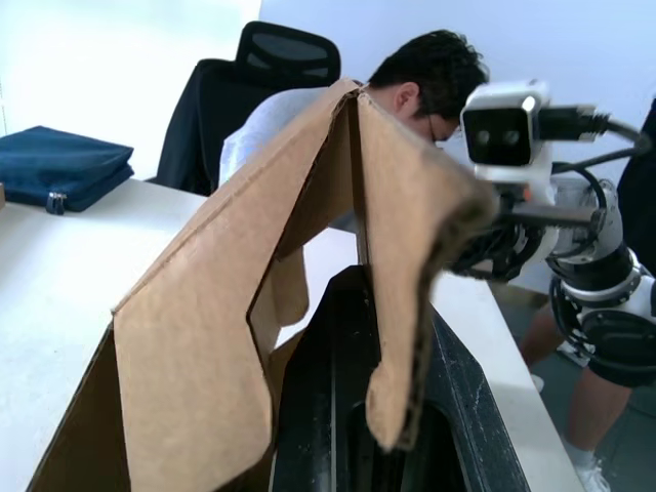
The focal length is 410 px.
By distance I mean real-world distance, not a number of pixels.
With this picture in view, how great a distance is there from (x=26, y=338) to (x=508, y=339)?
1.747 feet

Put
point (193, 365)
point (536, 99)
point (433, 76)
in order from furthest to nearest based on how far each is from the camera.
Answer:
point (433, 76) → point (536, 99) → point (193, 365)

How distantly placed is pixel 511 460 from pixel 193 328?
1.95 inches

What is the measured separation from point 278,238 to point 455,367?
0.117ft

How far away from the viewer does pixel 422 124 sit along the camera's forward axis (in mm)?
912

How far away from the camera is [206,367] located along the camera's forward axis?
0.060 m

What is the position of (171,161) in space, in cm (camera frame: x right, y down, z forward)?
(-40.0, -21.1, 102.9)

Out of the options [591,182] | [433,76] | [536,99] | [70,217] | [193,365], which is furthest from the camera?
[433,76]

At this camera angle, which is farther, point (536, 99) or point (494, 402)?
point (536, 99)

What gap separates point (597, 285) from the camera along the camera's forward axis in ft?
1.103

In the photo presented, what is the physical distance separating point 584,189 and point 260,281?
1.024 feet

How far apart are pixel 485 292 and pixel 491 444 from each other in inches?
24.68

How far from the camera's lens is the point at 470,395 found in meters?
0.063

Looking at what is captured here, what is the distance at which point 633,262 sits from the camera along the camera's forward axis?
13.23 inches

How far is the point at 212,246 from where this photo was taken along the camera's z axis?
0.202 ft

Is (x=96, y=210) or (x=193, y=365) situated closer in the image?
(x=193, y=365)

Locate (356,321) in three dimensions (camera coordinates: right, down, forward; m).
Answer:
(0.005, 0.013, 0.070)

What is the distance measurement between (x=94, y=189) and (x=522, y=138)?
0.579 meters

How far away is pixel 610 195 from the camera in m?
0.299

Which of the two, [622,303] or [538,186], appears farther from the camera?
[622,303]

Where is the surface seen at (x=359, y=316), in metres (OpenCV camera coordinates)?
(0.005, 0.012, 0.070)

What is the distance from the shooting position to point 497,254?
0.237 m

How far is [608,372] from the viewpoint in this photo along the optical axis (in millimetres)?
379
